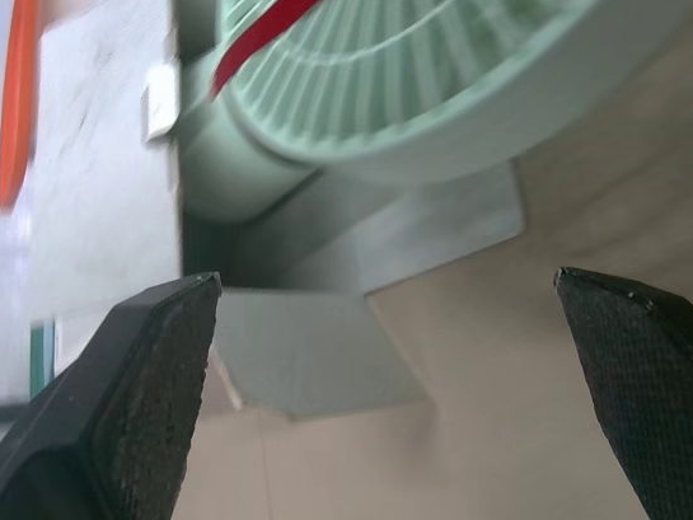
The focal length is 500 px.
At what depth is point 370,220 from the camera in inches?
8.46

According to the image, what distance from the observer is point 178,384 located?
3.04 inches

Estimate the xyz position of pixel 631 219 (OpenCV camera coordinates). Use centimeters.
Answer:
(7.6, -1.1, 12.9)

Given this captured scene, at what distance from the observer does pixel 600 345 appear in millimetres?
84

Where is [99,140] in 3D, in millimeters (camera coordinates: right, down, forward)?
(-100, -48, 203)

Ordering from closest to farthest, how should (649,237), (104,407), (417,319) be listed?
(104,407), (649,237), (417,319)

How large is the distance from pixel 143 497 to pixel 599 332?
0.075 metres

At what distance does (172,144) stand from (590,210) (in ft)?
0.477

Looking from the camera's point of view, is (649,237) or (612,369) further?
(649,237)

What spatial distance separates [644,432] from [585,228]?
79 mm

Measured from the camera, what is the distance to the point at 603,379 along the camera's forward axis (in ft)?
0.275

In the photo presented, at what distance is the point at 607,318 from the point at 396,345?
12.2cm

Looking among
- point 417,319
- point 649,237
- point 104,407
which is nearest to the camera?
point 104,407

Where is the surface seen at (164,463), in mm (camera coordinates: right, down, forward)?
(-26, 29, 71)

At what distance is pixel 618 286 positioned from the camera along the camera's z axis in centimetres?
8.1

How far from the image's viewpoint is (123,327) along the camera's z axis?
0.228ft

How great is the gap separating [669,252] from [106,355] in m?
0.125

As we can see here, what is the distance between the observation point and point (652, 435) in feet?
0.233

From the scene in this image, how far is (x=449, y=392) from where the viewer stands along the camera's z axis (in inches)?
6.97

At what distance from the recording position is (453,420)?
0.571 feet

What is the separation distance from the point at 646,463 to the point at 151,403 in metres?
0.072

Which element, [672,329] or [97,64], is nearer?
[672,329]

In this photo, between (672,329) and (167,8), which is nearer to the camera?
(672,329)
